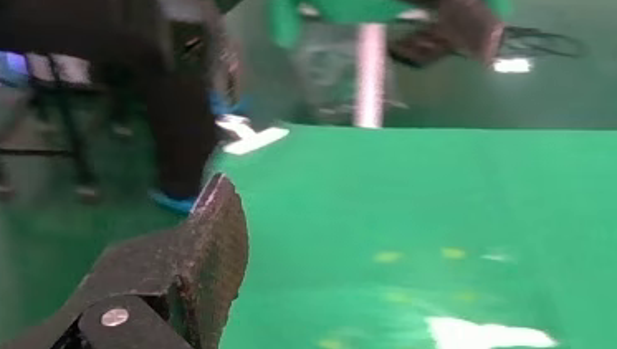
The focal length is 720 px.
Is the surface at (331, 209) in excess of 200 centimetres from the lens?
nope
